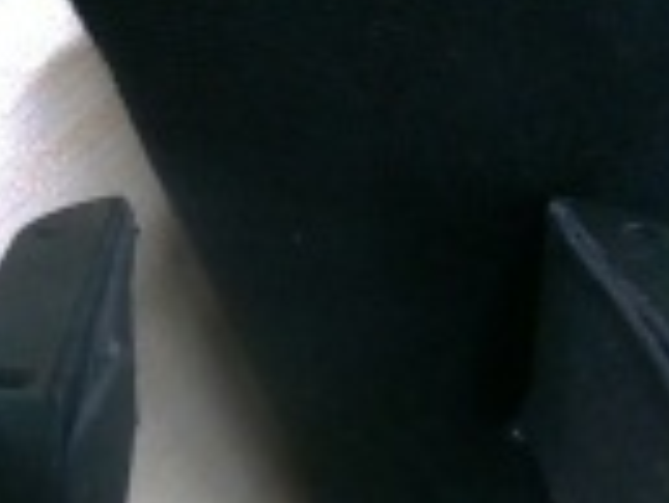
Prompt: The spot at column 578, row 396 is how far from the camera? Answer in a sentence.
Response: The camera is separated from the spot at column 578, row 396 by 3.6 in.

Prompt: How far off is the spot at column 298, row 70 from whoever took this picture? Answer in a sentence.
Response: The range from the camera to the spot at column 298, row 70 is 3.7 in.

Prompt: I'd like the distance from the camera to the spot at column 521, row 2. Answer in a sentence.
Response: The depth of the spot at column 521, row 2 is 3.7 in.

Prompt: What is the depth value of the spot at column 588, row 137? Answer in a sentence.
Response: From where the picture was taken, the spot at column 588, row 137 is about 3.8 in away.

